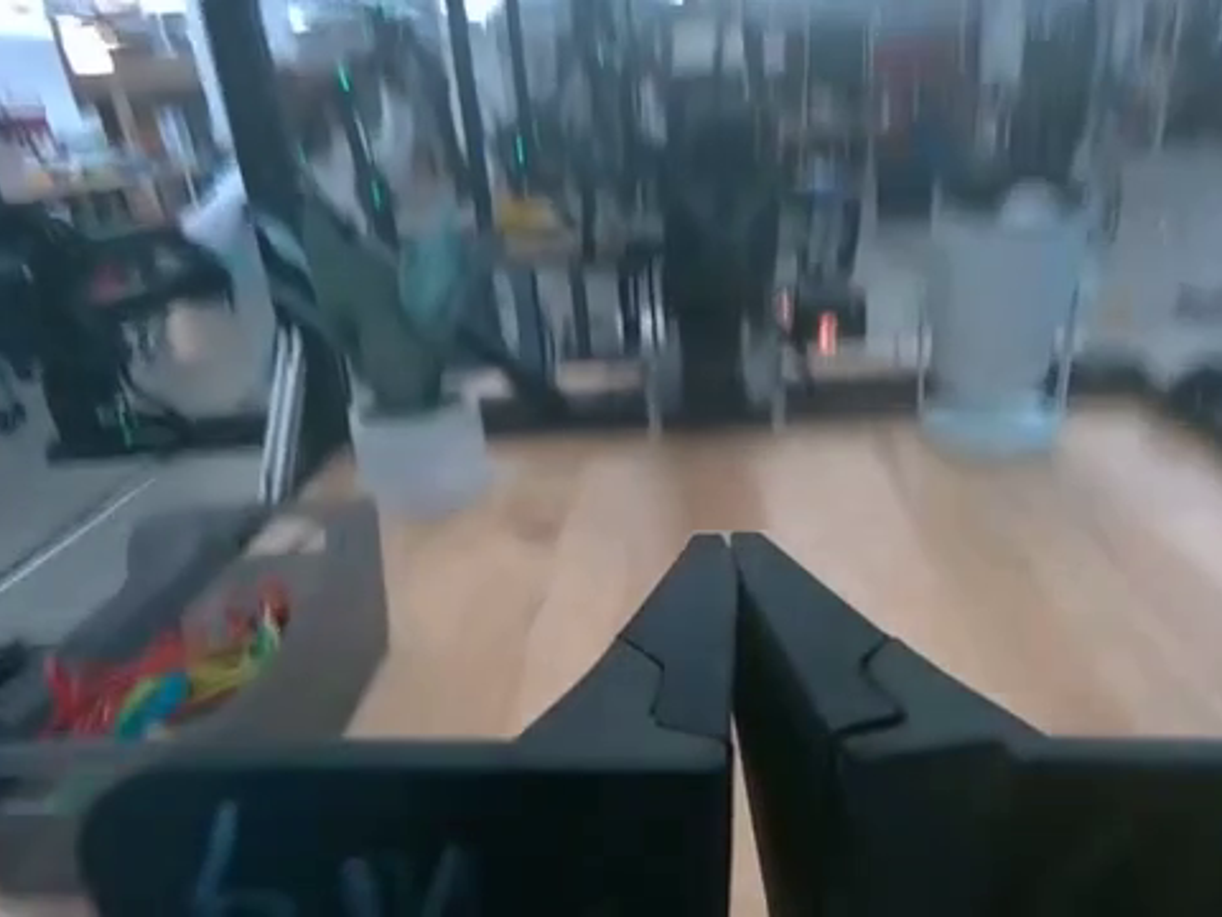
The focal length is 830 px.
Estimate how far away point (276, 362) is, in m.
0.73
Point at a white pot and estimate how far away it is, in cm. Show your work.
Location: (421, 449)
Edges: (356, 460), (488, 457)
Size in the image = √((488 - 356)² + (460 - 457)²) = 132 px
Physical size ≈ 9.6 cm
Depth = focal length × physical size / size in the image = 830 × 9.6 / 132 = 60.4 cm
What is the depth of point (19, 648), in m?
0.41
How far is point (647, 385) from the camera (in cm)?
74.0
